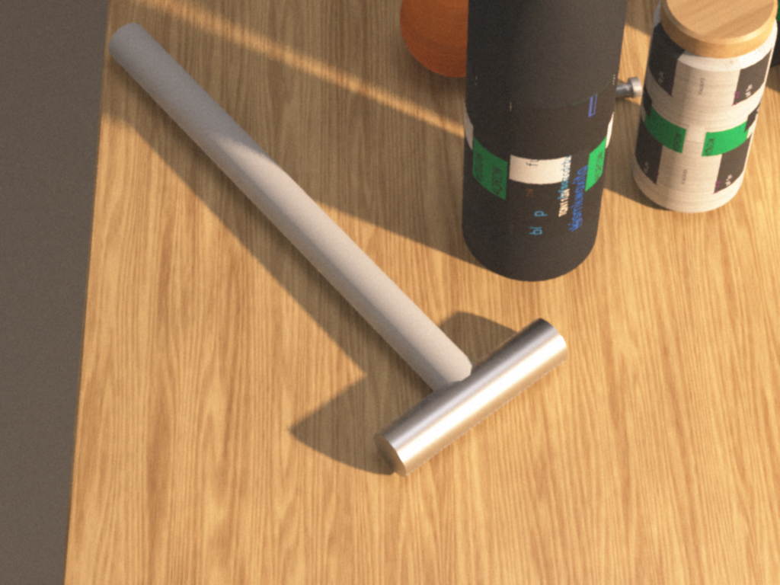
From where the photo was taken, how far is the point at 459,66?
1.082m

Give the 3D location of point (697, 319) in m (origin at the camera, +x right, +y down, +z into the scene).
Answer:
(0.166, 0.015, 1.018)

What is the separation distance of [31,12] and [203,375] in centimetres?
136.8

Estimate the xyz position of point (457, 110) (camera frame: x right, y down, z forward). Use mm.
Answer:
(39, -106, 1101)

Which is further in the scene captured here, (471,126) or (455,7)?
(455,7)

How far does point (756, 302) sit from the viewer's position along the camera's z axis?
3.358 feet

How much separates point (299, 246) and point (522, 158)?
15.1 centimetres

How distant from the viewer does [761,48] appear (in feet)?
3.128

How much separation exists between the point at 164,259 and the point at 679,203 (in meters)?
0.288

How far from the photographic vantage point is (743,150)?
1.020 m

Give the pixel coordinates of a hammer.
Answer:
[351, 272]

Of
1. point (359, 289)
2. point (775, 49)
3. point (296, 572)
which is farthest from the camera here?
point (775, 49)

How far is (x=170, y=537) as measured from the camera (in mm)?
951

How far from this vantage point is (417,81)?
43.85 inches

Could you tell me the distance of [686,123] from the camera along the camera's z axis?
98.8 centimetres

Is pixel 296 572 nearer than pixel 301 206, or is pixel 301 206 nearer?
pixel 296 572

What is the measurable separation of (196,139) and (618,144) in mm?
243

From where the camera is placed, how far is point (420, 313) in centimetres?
99.6
